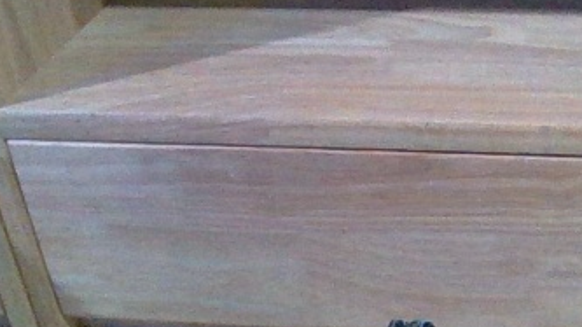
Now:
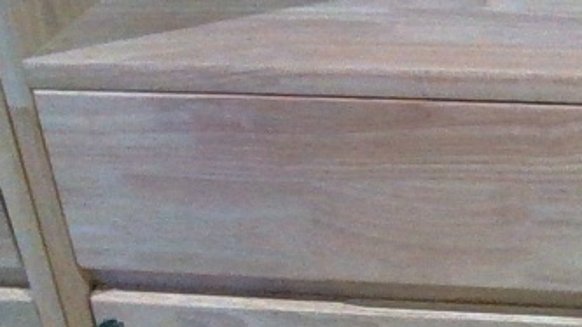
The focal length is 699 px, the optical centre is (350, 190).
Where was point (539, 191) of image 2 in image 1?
[547, 243]
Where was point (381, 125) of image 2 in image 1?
[379, 177]
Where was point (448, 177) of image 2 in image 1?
[450, 229]
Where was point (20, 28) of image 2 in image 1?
out of view
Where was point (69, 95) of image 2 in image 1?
[45, 146]
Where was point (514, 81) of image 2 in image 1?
[522, 133]
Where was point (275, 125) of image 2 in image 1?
[266, 177]
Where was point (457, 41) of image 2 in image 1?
[459, 83]
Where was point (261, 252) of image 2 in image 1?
[254, 302]
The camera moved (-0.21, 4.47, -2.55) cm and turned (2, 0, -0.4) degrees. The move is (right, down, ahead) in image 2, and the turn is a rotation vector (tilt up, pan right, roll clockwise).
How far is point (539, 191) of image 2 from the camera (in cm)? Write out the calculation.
In image 1: (547, 243)
Lens distortion: small
Without the rotation = (547, 243) rotated by (-2, 0, 0.4) degrees = (547, 269)
Parallax in y = 269 - 191 = 78 px
Pixels from centre = 269 - 190 = 79 px
Depth = (focal length * move down - pixels from centre * move ahead) / parallax = (699 * 4.47 - 79 * (-2.55)) / 78 = (3124.53 - (-201.45)) / 78 = 3325.98 / 78 = 42.6 cm
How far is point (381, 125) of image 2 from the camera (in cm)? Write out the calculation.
In image 1: (379, 177)
Lens distortion: small
Without the rotation = (379, 177) rotated by (-2, 0, 0.4) degrees = (379, 202)
Parallax in y = 202 - 125 = 77 px
Pixels from centre = 202 - 190 = 12 px
Depth = (focal length * move down - pixels from centre * move ahead) / parallax = (699 * 4.47 - 12 * (-2.55)) / 77 = (3124.53 - (-30.6)) / 77 = 3155.13 / 77 = 41.0 cm
